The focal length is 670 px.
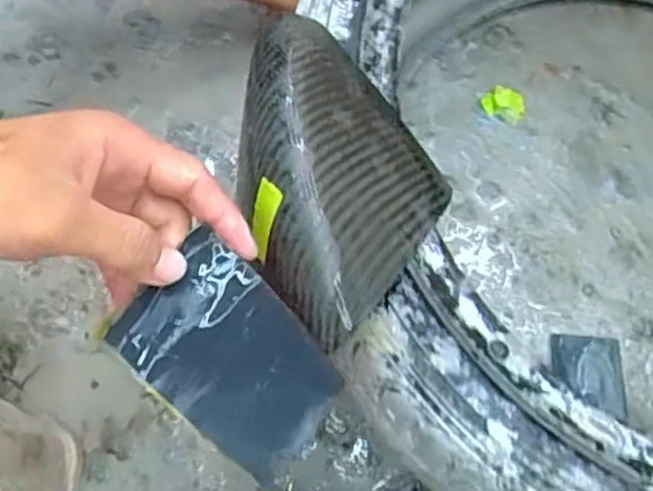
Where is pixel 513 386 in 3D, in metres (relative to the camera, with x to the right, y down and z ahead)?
(0.096, 0.073, 0.345)

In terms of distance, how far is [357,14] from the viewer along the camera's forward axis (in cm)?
40.4

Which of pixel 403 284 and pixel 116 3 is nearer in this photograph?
pixel 403 284

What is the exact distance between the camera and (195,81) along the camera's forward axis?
646 millimetres

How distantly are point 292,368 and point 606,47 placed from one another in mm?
509

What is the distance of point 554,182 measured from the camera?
2.045ft

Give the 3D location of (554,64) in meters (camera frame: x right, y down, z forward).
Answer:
(0.225, -0.179, 0.661)

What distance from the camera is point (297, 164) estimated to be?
0.342 metres

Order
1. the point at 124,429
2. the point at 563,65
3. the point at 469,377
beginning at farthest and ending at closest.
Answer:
the point at 563,65
the point at 124,429
the point at 469,377

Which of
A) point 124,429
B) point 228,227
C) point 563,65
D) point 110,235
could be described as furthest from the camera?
point 563,65

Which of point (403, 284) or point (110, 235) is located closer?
point (110, 235)

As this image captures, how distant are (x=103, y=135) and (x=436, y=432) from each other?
0.728 feet

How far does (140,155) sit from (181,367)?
99 mm

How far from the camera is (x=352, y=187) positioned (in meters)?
0.350

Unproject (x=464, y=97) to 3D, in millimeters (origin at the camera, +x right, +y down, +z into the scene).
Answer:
(135, -145, 656)

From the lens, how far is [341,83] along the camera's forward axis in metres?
0.370

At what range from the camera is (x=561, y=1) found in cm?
66.8

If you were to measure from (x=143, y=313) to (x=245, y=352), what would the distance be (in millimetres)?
51

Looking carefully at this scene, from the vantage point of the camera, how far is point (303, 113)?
350 mm

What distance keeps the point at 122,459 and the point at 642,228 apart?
0.498 meters

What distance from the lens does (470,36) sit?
667mm

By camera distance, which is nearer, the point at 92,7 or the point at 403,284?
the point at 403,284

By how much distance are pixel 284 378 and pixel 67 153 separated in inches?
5.71
